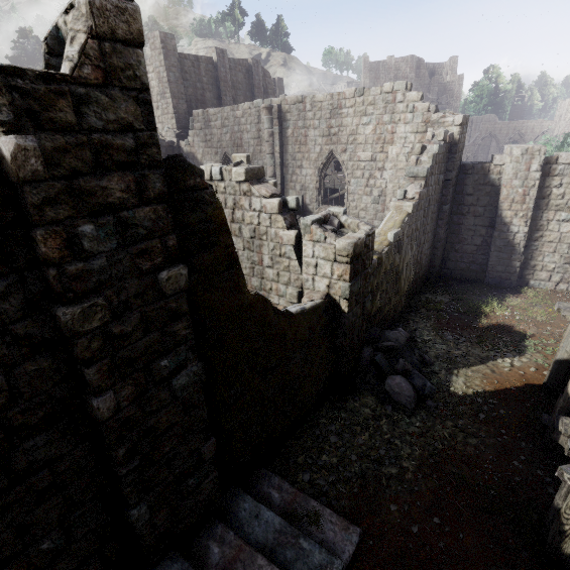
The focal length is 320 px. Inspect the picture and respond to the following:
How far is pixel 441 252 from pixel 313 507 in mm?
13453

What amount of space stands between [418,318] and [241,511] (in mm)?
9683

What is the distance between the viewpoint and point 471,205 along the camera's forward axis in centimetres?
1504

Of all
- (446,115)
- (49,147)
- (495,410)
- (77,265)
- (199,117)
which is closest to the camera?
(49,147)

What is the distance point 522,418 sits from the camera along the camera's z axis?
7832 millimetres

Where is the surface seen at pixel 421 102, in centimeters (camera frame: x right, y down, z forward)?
(602, -807, 1397)

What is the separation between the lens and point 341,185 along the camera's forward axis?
26.4 m

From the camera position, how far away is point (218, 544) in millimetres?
5138

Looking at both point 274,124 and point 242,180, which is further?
point 274,124

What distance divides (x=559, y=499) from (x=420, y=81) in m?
80.7

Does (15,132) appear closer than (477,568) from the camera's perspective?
Yes

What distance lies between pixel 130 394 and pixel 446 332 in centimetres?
1113

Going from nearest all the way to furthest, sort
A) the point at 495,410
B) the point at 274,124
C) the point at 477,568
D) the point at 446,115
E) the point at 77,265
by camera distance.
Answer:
1. the point at 77,265
2. the point at 477,568
3. the point at 495,410
4. the point at 446,115
5. the point at 274,124

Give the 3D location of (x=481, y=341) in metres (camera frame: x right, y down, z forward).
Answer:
(6.93, 1.97, 11.14)

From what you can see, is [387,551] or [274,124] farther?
[274,124]

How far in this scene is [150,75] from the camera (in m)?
24.3

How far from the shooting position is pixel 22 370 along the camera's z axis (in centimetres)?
318

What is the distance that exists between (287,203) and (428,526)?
306 inches

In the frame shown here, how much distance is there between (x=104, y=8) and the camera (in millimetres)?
2798

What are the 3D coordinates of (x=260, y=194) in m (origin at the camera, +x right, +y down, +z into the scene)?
(-0.65, -2.50, 8.85)

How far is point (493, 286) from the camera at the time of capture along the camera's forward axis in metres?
15.6

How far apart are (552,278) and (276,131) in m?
16.1

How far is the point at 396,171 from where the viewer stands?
15492mm
